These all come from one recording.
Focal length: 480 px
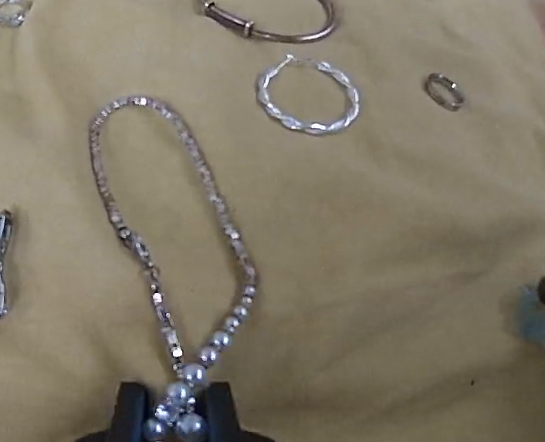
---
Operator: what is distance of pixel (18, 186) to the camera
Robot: Around 13.1 cm.
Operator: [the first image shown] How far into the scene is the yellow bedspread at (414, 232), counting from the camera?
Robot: Somewhere near 15.7 cm.
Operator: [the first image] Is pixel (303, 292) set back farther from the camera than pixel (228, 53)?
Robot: No
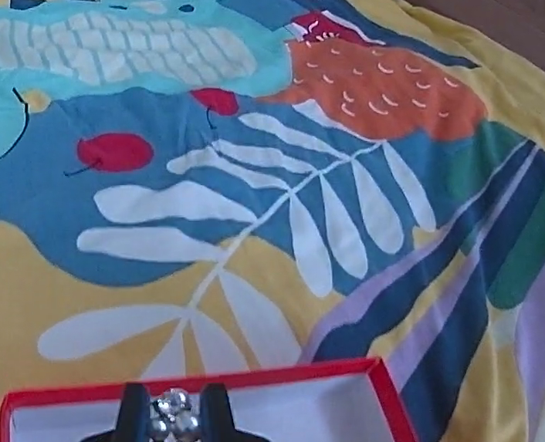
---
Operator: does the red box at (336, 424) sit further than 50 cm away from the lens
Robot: No
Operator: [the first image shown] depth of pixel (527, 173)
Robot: Looks like 19.0 cm.
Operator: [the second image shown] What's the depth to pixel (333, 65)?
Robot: 58.1 cm or so.
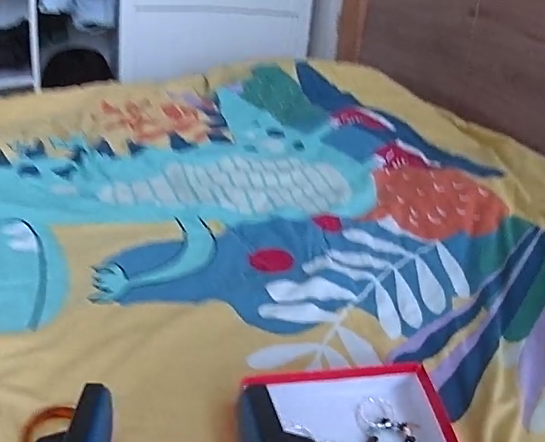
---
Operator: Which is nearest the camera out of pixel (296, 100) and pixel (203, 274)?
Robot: It looks like pixel (203, 274) is nearer.
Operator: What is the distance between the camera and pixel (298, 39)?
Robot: Around 178.2 cm.
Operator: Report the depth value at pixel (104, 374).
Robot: Roughly 44.6 cm from the viewpoint.
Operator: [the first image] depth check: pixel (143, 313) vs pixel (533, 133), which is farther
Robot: Pixel (533, 133).
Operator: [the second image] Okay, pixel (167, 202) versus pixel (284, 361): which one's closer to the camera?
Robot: Should be pixel (284, 361).
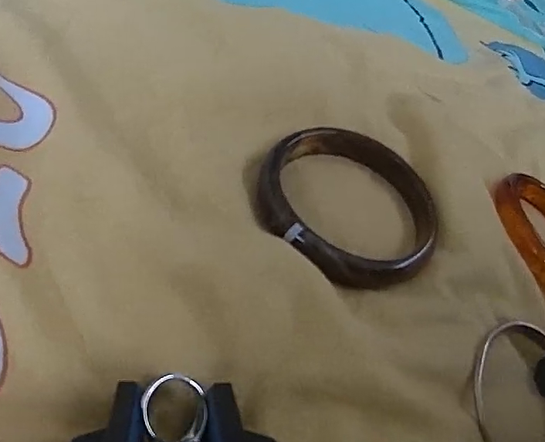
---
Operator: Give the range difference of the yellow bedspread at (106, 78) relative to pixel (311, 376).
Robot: I'd say 6.5 cm.
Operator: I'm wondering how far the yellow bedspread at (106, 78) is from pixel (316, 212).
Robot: I'd say 10.6 cm.
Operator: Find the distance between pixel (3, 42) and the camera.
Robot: 18.9 cm, roughly.
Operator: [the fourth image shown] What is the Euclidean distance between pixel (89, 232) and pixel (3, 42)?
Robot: About 12.8 cm, straight-line.
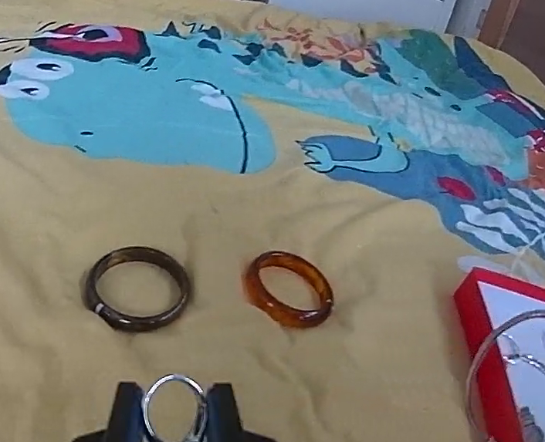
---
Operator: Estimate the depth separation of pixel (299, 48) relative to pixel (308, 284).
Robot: It's 57.1 cm farther away.
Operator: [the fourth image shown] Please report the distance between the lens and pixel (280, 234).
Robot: Its depth is about 16.1 cm.
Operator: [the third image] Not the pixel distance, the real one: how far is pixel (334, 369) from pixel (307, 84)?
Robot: They're about 82.6 cm apart.
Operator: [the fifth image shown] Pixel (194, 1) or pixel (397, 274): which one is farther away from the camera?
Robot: Probably pixel (194, 1).
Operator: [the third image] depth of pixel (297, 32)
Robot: It's about 176.5 cm away.
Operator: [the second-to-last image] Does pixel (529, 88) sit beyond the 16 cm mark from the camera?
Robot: Yes
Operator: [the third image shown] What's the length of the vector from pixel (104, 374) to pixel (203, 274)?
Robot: Just about 20.0 cm.
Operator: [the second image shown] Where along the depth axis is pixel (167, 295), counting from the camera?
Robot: I'd estimate 28.5 cm.
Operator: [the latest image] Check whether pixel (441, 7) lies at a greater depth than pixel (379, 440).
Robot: Yes
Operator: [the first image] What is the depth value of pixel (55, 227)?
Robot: 12.7 cm.
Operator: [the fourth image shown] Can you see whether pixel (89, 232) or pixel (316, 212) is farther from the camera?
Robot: Pixel (316, 212), I'd say.
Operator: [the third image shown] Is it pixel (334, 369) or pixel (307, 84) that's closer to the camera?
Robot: Closer: pixel (334, 369)
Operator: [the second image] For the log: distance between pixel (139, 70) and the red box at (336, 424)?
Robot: I get 40.1 cm.
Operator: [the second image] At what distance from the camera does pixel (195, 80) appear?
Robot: Around 50.1 cm.
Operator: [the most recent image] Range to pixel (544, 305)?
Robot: Approximately 45.4 cm.
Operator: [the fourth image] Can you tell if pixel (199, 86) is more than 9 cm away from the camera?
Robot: Yes
